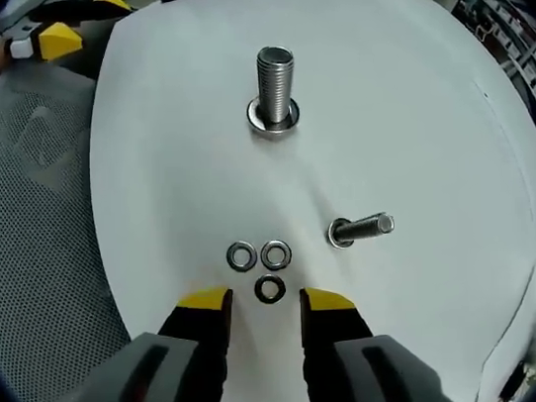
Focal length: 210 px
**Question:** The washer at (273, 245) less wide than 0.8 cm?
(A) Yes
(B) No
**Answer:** (B)

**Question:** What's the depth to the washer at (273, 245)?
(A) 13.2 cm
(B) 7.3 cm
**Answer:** (A)

